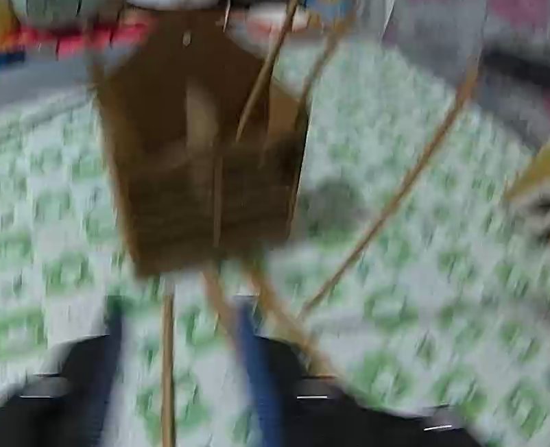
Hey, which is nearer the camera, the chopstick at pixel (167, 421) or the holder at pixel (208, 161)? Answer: The chopstick.
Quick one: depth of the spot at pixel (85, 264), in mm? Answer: 330mm.
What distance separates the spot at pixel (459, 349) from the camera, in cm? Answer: 31.2cm.
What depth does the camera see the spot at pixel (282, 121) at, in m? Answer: 0.315m.
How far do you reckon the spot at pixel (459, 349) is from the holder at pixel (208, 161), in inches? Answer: 9.8in.
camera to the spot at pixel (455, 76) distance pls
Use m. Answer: 0.743m.
